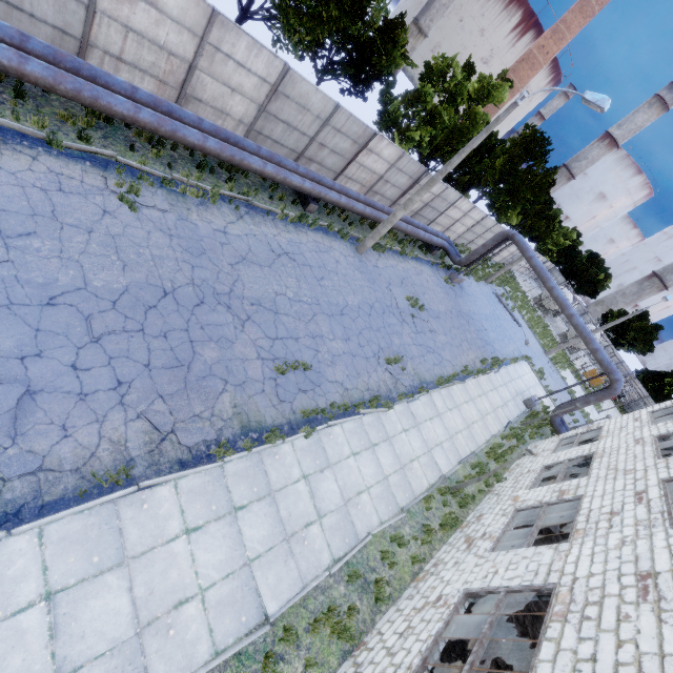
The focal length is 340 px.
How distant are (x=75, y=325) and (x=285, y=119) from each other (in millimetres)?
12385

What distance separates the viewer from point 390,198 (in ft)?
73.9

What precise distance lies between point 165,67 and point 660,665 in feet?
58.5

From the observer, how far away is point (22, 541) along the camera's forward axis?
193 inches

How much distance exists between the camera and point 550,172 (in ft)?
90.9

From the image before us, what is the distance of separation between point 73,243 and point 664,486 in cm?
1536

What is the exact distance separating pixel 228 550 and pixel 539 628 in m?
11.3

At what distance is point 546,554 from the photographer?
762 centimetres

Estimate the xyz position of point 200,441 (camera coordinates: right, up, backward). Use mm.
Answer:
(-2926, -2248, -7230)

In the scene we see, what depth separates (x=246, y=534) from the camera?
22.9 ft

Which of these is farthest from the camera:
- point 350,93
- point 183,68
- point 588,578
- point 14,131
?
point 350,93

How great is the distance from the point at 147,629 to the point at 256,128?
53.6ft

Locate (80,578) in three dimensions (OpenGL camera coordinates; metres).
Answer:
(-3.88, -3.67, -5.10)

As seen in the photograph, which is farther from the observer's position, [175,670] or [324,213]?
[324,213]

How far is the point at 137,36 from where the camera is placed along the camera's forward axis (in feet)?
34.0

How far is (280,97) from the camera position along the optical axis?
44.6ft

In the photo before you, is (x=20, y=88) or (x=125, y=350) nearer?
(x=125, y=350)

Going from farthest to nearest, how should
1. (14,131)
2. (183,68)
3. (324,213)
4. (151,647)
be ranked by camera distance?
(324,213) → (183,68) → (14,131) → (151,647)

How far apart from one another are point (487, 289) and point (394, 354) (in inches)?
859

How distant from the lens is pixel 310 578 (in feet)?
24.2

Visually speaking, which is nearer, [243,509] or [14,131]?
[243,509]

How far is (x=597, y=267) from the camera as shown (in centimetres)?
5356

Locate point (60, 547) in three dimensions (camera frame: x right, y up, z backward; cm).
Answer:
(-421, -322, -513)
